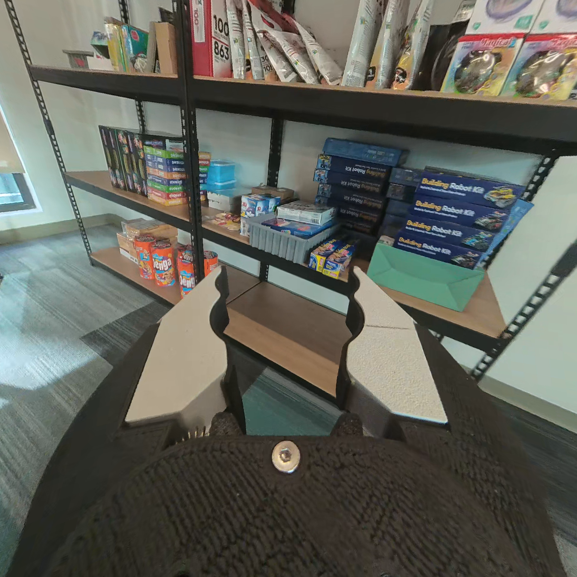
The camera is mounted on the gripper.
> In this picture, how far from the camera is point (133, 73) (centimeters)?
That's 93.7 centimeters.
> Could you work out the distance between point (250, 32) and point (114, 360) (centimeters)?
Roughly 148.4 centimeters.
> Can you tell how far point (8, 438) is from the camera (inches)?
Depth: 34.6 inches.
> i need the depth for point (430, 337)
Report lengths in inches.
The camera is 3.3 inches from point (430, 337).
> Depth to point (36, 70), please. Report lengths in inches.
Somewhere near 49.0 inches.
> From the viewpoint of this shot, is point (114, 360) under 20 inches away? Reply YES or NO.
NO.
